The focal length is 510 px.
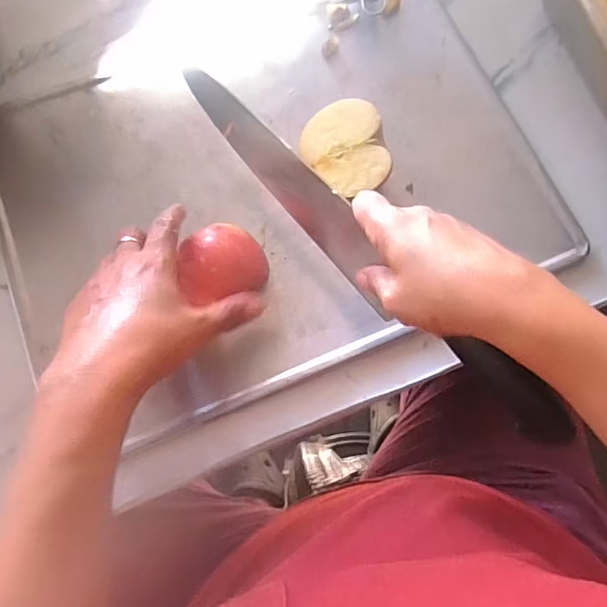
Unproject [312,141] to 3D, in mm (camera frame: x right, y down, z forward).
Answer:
(7, -136, 423)

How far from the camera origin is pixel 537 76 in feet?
1.538

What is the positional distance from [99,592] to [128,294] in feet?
0.517

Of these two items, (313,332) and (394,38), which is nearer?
(313,332)

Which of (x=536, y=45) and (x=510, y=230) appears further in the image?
(x=536, y=45)

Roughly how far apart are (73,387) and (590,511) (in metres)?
0.399

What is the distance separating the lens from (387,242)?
294 millimetres

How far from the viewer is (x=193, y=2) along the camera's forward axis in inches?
19.31

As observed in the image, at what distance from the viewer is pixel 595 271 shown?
16.80 inches

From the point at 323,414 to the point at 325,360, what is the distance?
4.1cm

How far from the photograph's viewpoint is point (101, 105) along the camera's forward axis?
1.527 feet

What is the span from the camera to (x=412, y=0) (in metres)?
0.488

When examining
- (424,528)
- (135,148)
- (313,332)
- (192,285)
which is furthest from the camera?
(135,148)

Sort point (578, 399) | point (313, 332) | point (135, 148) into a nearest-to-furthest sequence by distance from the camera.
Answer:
point (578, 399)
point (313, 332)
point (135, 148)

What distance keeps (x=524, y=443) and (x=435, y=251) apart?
0.228m

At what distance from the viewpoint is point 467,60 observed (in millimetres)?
471

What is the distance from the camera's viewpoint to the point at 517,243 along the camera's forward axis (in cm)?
42.7

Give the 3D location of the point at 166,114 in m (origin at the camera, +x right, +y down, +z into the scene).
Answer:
(-0.123, -0.171, 0.462)

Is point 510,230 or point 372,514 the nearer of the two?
point 372,514

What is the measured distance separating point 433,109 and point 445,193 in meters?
0.088

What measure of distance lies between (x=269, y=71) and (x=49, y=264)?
265 millimetres

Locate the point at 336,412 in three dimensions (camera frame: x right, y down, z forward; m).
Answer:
(0.026, 0.084, 0.403)

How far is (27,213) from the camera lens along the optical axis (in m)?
0.444
